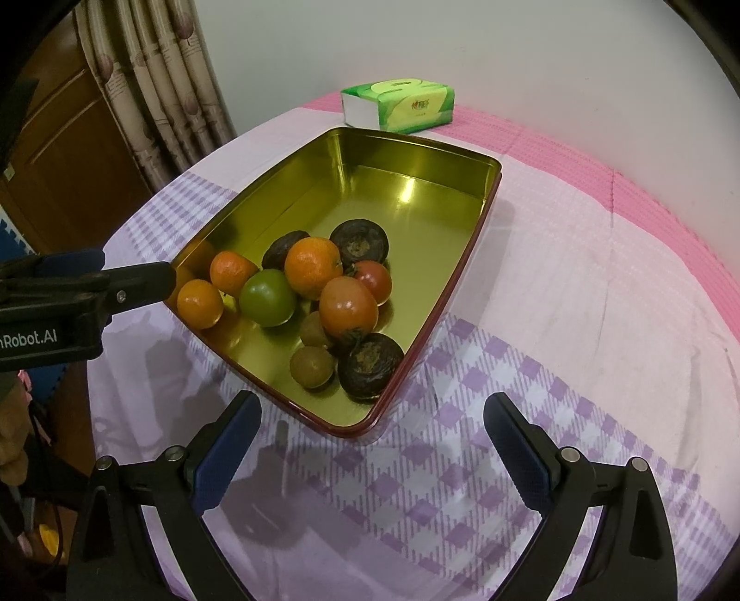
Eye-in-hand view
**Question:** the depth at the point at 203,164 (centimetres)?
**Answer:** 35.2 centimetres

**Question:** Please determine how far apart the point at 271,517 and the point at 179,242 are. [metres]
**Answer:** 0.275 metres

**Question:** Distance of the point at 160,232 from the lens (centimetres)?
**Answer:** 26.9 centimetres

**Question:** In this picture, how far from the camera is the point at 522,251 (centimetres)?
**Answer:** 20.4 centimetres

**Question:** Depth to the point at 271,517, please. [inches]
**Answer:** 4.8 inches

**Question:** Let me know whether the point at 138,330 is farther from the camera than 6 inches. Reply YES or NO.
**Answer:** YES

